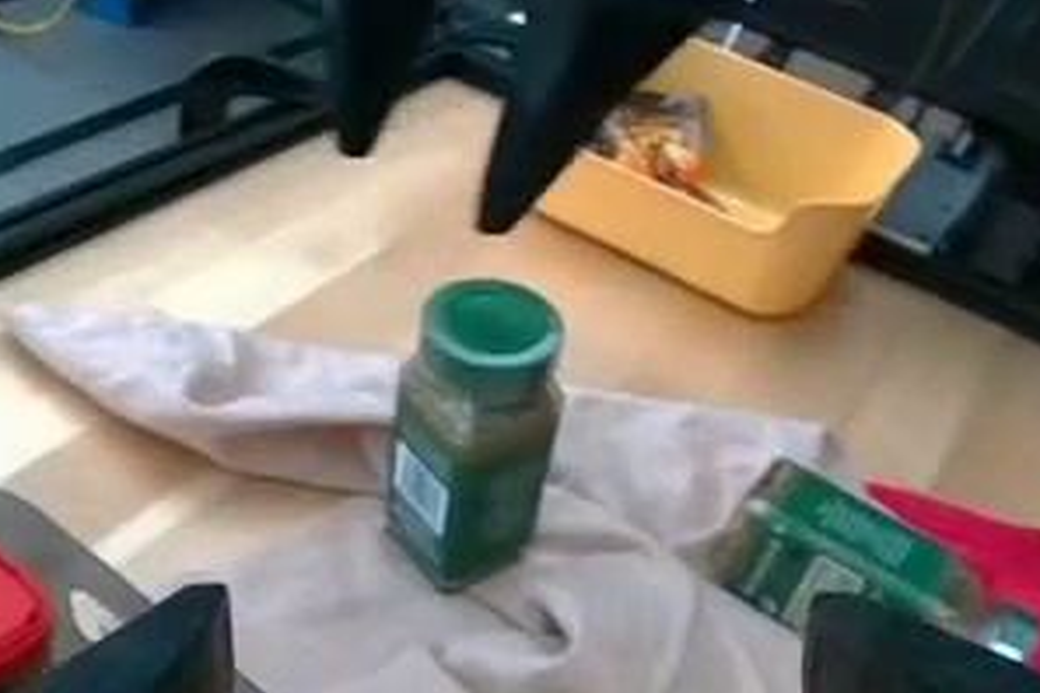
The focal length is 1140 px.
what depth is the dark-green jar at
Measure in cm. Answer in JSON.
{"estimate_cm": 35.7}
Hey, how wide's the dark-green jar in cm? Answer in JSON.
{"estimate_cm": 5.3}
